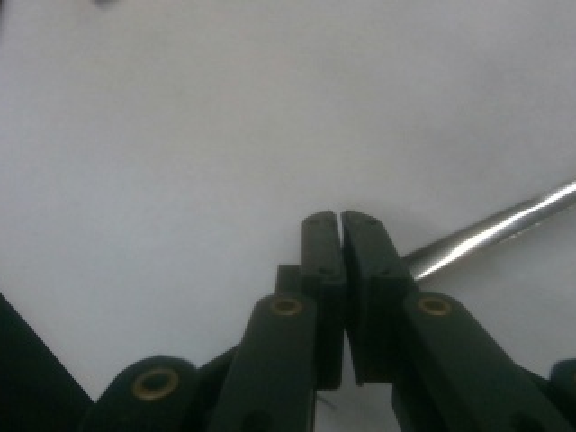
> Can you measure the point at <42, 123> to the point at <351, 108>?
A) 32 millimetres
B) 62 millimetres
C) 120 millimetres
C
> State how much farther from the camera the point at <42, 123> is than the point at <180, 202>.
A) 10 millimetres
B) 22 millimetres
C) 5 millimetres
B
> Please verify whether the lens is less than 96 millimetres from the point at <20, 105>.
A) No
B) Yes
A
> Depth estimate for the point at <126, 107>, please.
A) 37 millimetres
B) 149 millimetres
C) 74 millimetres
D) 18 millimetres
B
